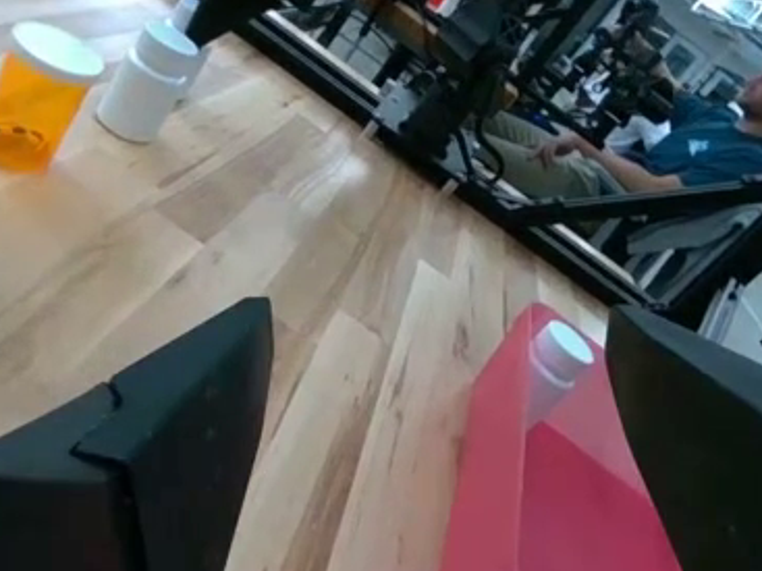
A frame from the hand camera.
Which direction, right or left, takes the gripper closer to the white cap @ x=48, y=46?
Left.

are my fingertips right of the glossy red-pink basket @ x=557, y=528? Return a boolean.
False

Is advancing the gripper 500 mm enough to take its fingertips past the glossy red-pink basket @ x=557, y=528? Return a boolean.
True

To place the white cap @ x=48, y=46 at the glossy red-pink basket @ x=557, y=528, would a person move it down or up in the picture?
Down.

